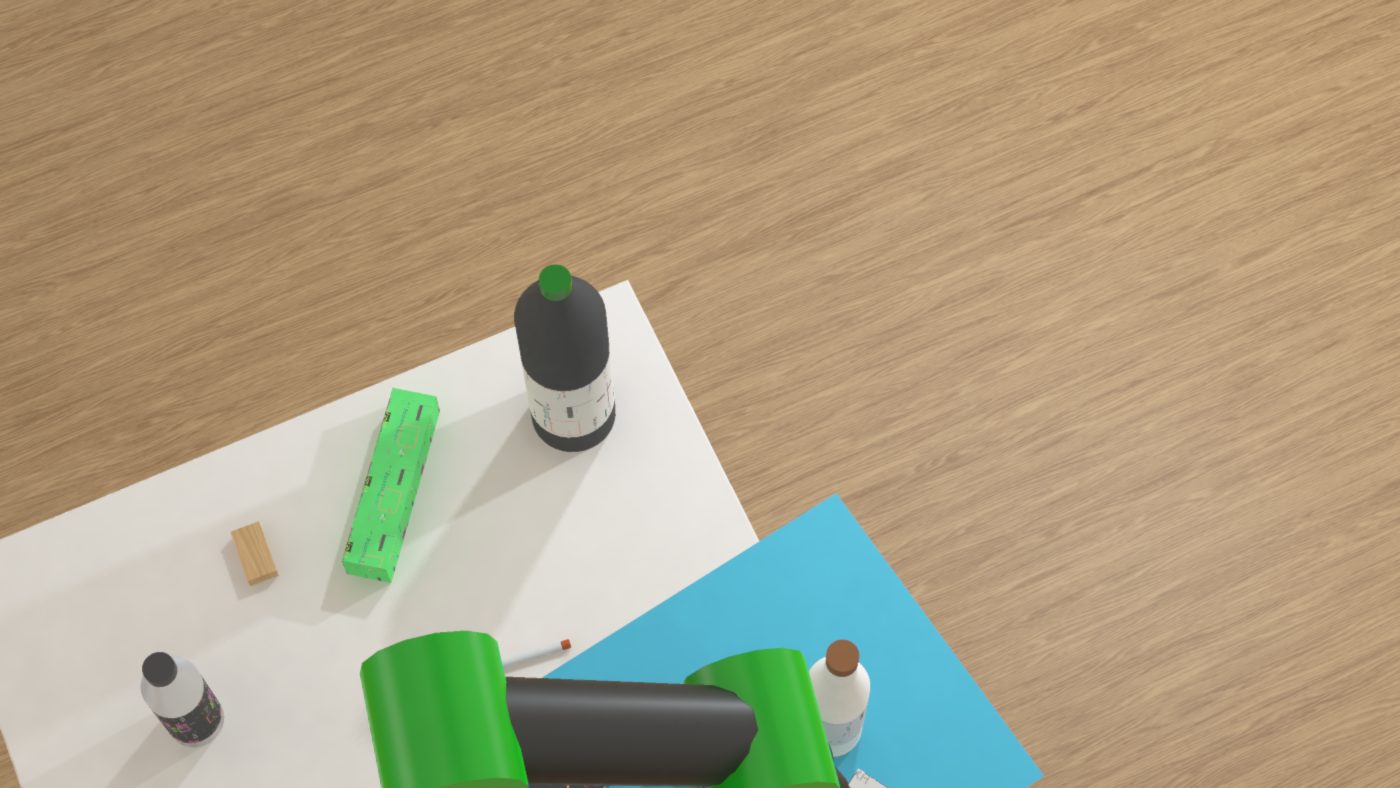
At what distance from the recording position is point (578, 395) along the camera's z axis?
91.09 inches

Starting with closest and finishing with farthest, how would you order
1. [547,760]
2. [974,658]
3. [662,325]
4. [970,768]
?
[547,760] < [970,768] < [974,658] < [662,325]

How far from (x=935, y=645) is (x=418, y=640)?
0.95 metres

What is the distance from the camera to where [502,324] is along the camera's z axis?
10.622ft

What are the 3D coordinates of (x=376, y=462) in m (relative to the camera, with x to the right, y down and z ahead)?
(-0.328, 0.069, 2.395)

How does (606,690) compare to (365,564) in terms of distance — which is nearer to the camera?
(606,690)

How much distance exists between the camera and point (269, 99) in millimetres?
3385

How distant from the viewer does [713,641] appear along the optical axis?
2.36 metres

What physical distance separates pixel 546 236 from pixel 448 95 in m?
0.27

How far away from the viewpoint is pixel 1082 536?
3107mm

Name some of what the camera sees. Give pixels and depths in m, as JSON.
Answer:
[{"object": "box", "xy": [391, 485], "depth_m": 2.385}]

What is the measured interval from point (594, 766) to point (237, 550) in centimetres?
91.8

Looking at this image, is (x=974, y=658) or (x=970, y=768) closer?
(x=970, y=768)

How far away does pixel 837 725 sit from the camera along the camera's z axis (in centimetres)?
220.8

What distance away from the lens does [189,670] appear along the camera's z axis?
7.250 feet

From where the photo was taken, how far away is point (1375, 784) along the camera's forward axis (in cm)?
297.0

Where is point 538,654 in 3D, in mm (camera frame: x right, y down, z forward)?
(-160, 258, 2344)

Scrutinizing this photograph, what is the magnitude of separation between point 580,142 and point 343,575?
1.12 meters
